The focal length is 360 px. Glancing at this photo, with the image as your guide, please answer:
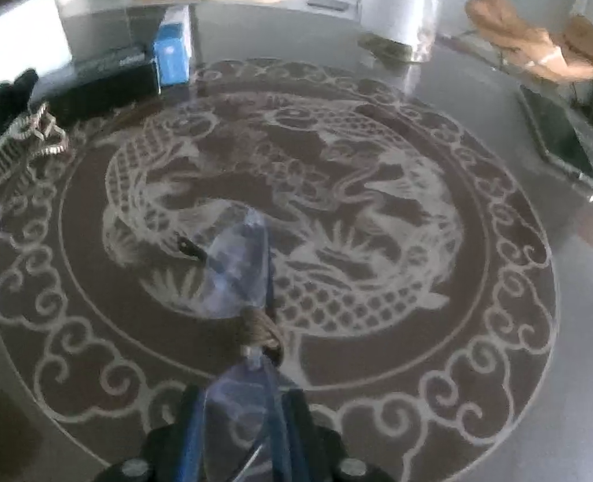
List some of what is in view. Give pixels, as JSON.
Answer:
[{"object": "glasses", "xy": [237, 282]}]

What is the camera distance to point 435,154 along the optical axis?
0.757ft

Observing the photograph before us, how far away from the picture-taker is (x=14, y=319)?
5.16 inches

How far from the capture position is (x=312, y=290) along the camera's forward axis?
0.155 meters

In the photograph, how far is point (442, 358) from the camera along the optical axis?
0.464 feet

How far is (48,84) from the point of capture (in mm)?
210

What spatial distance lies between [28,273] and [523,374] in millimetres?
259

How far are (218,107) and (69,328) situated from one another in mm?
181

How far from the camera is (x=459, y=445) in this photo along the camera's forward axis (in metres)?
0.118

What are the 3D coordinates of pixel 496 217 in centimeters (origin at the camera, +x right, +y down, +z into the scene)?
(12.8, -2.0, 20.1)

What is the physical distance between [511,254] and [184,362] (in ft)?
0.614

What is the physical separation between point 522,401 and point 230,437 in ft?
0.444

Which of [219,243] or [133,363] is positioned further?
[219,243]

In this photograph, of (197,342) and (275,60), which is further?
(275,60)

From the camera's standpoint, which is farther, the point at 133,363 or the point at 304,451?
the point at 133,363

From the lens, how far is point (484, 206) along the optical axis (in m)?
0.205

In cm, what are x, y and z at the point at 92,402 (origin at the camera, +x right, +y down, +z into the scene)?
(-8.1, 6.3, 11.4)

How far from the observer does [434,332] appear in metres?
0.149
